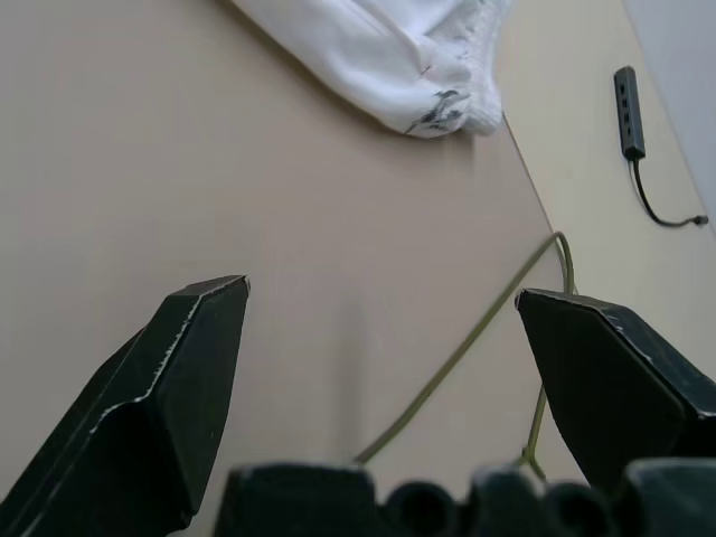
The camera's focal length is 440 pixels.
distance from camera to pixel (492, 46)?
[A] 0.698 m
[B] 1.132 m
[C] 0.430 m
[D] 0.265 m
[D] 0.265 m

Depth check: which is nearer the camera, pixel (322, 366) or pixel (640, 55)?
[A] pixel (640, 55)
[B] pixel (322, 366)
[B] pixel (322, 366)

What is the true 3D distance from pixel (640, 55) to pixel (322, 366)?
[A] 0.604 m
[B] 4.624 m
[C] 1.191 m
[D] 2.346 m
[A] 0.604 m

Please report the distance between the lens and pixel (391, 173).
[A] 0.582 m
[B] 0.361 m
[C] 0.224 m
[C] 0.224 m

I need the actual distance from pixel (291, 121) to pixel (613, 444), not the on-screen one.
[A] 0.262 m
[B] 0.171 m
[C] 0.112 m
[D] 0.401 m
[B] 0.171 m

